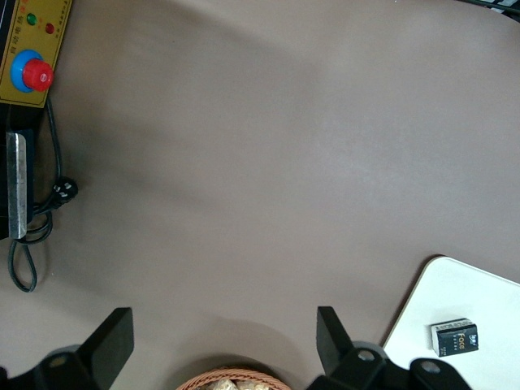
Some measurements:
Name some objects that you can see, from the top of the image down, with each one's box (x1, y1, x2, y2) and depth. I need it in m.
- yellow control box: [0, 0, 72, 107], 0.431 m
- white board: [384, 257, 520, 390], 0.532 m
- small black box: [431, 318, 479, 357], 0.524 m

